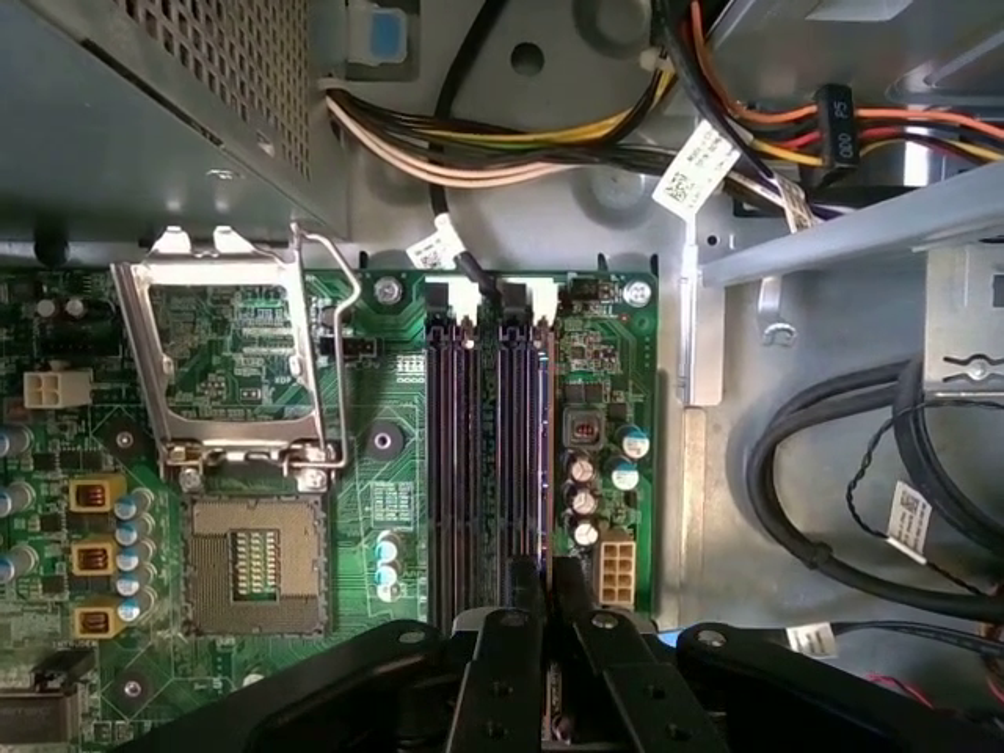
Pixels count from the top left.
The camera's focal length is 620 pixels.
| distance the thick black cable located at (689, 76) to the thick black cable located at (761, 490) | 4.9 inches |
